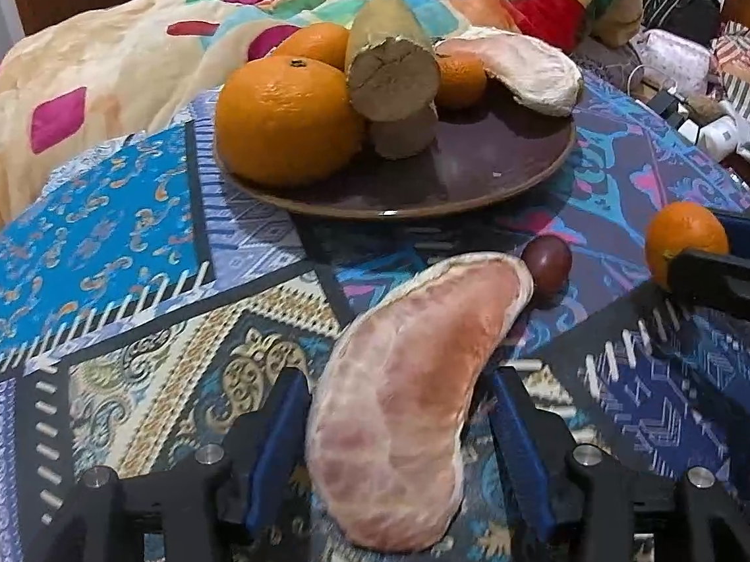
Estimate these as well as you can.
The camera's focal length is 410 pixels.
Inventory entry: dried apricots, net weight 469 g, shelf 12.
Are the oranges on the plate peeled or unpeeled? They are unpeeled.
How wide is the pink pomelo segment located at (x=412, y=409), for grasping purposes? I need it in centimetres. Measured across, the pink pomelo segment located at (x=412, y=409) comes to 4.1 cm.
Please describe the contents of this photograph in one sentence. A pink citrus segment lies between two dark gripper fingers on a patterned cloth, with a dark red fruit nearby and a brown plate of oranges and other items behind it.
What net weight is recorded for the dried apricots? The recorded net weight is 469 g.
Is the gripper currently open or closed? The gripper is open.
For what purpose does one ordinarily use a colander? A colander is ordinarily used to drain liquid from food such as pasta or washed vegetables.
